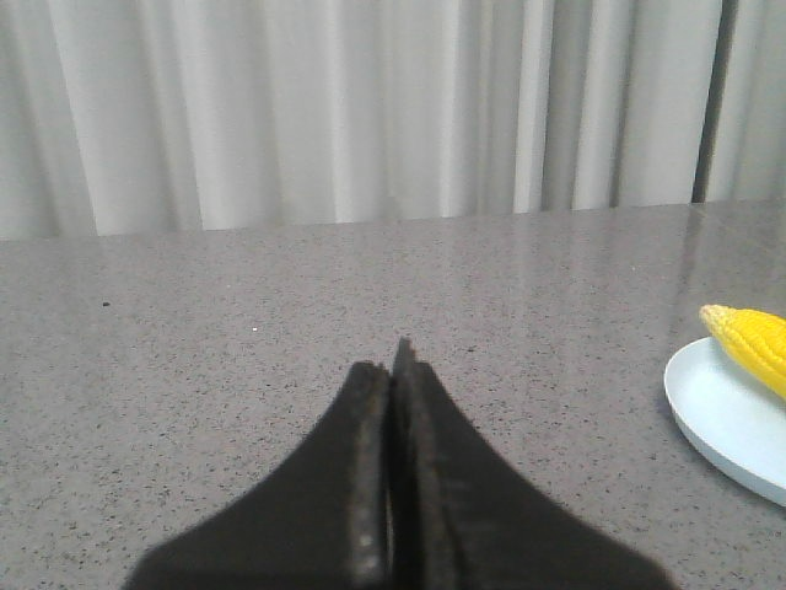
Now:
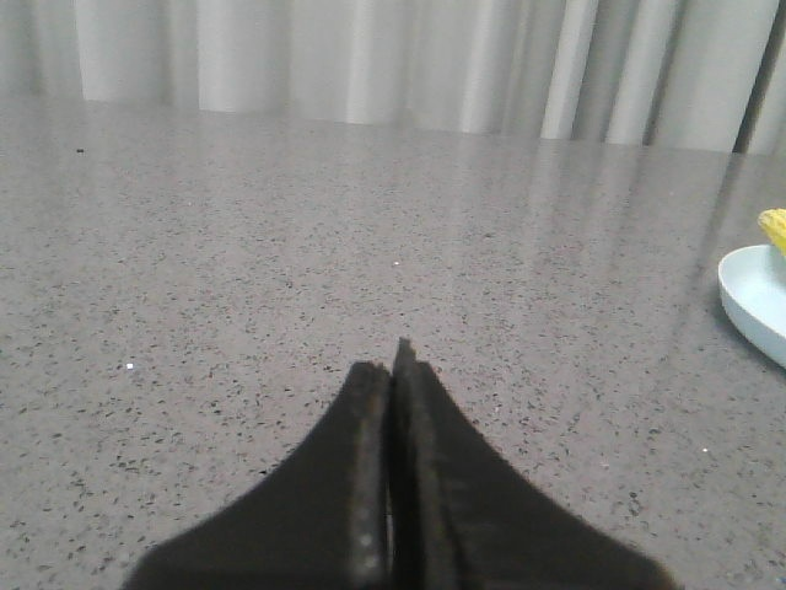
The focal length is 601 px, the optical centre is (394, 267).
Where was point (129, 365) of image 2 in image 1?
hidden
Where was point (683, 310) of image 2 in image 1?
[640, 411]
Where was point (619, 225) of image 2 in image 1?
[586, 315]
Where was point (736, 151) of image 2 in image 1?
[695, 201]
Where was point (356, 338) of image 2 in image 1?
hidden
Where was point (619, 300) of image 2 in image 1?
[585, 408]
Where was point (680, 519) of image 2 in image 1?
out of view
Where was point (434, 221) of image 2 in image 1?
[422, 337]
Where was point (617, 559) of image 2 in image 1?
on the gripper
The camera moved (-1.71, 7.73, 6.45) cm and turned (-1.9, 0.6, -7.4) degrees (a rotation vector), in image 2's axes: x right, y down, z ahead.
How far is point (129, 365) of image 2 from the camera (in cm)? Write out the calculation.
In image 1: hidden, so can't triangulate
Depth ≈ 25.2 cm
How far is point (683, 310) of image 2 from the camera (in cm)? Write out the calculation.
In image 1: (640, 411)
Lens distortion: small
Corrected for the turn = (640, 411) rotated by (1.9, -0.6, 7.4) degrees = (612, 419)
Disparity in y = 419 - 310 = 109 px
Pixels from centre = 419 - 267 = 152 px
Depth = (focal length * move down - pixels from centre * move ahead) / disparity = (601 * 7.73 - 152 * 6.45) / 109 = (4645.73 - 980.4) / 109 = 3665.33 / 109 = 33.6 cm
